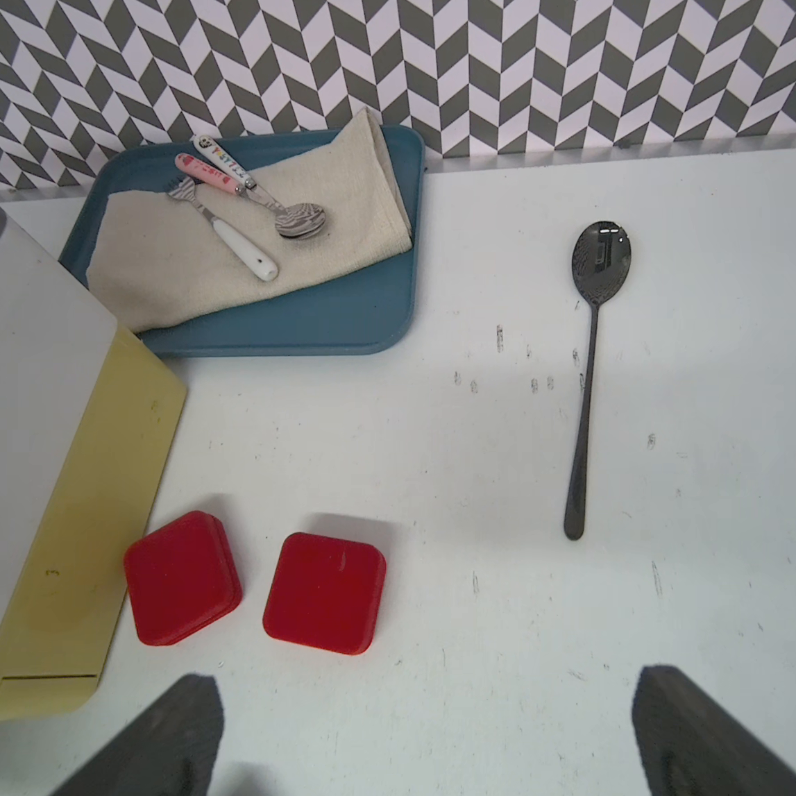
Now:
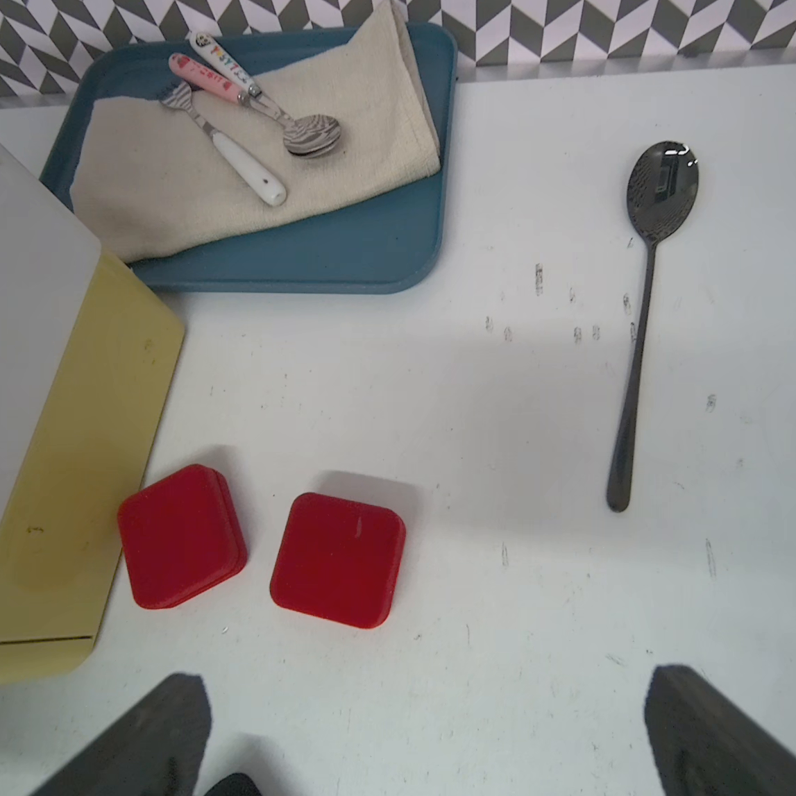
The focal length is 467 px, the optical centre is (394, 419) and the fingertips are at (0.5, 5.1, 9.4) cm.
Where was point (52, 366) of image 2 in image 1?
[72, 427]
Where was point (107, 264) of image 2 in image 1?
[121, 337]
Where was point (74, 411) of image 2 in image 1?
[89, 465]
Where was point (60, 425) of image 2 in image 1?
[77, 479]
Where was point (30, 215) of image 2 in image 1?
[58, 301]
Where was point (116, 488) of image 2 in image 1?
[122, 536]
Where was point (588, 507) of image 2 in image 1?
[548, 537]
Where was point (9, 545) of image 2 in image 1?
[29, 587]
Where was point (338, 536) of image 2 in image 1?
[324, 570]
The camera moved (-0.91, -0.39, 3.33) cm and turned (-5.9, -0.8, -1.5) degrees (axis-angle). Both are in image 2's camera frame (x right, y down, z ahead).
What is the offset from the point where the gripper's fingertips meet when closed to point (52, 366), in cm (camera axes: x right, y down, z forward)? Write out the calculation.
In image 1: (72, 427)
Lens distortion: small
Corrected for the turn = (72, 427) rotated by (5.9, 0.8, 1.5) degrees = (81, 371)
Shift in x = 81 − 52 = 29 px
Pixels from centre = 81 − 394 = -313 px
Depth = (focal length × move right − pixels from centre × move ahead) / shift = (467 × (-0.91) − (-313) × 3.33) / 29 = (-424.97 − (-1042.29)) / 29 = 617.32 / 29 = 21.3 cm
Right of the camera ≈ -15.8 cm
Down from the camera ≈ -2.3 cm
From the fingertips = (right, down, depth) − fingertips = (-15.8, -2.3, 21.3) − (0.5, 5.1, 9.4) = (-16.3, -7.4, 11.9) cm
Between the fingers? no
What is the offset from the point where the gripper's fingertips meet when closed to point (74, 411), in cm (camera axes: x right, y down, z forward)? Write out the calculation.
In image 1: (89, 465)
Lens distortion: small
Corrected for the turn = (89, 465) rotated by (5.9, 0.8, 1.5) degrees = (99, 409)
Shift in x = 99 − 74 = 25 px
Pixels from centre = 99 − 394 = -295 px
Depth = (focal length × move right − pixels from centre × move ahead) / shift = (467 × (-0.91) − (-295) × 3.33) / 25 = (-424.97 − (-982.35)) / 25 = 557.38 / 25 = 22.3 cm
Right of the camera = (x − centre x) × depth / focal length = (74 − 394) × 22.3 / 467 = -15.3 cm
Down from the camera = (y − centre y) × depth / focal length = (411 − 419) × 22.3 / 467 = -0.4 cm
From the fingertips = (right, down, depth) − fingertips = (-15.3, -0.4, 22.3) − (0.5, 5.1, 9.4) = (-15.8, -5.5, 12.9) cm
Between the fingers? no
